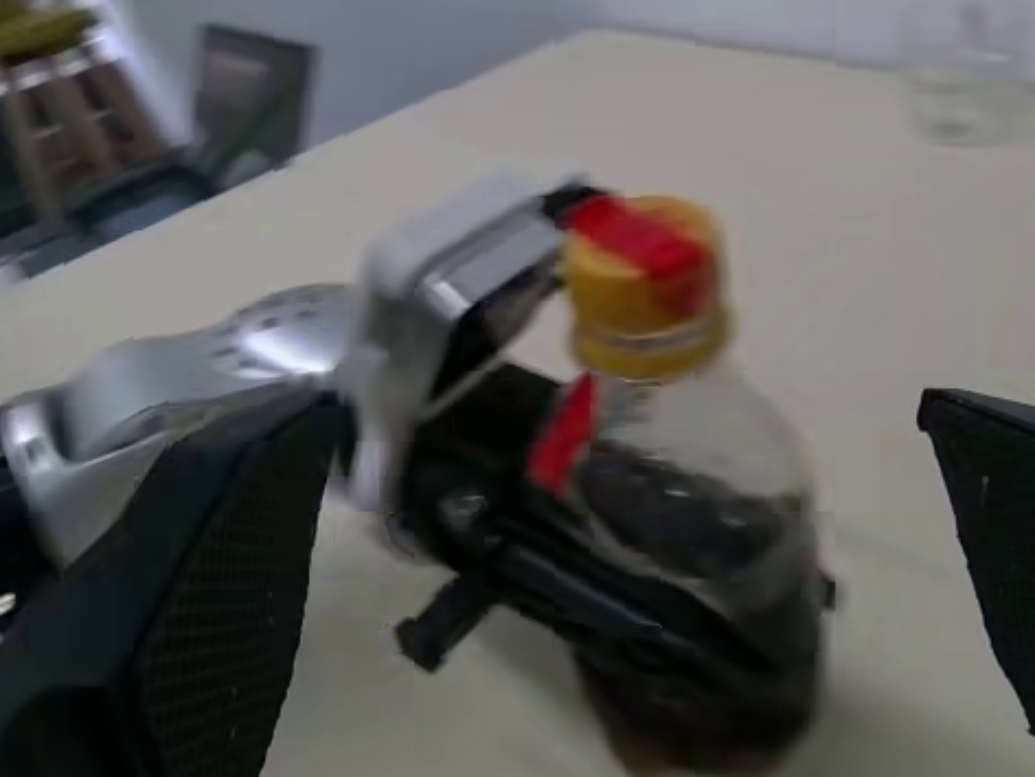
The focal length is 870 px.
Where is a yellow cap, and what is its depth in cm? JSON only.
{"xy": [634, 334], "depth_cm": 15.4}
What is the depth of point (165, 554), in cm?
6.5
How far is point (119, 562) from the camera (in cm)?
6.5
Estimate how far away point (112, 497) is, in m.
0.246
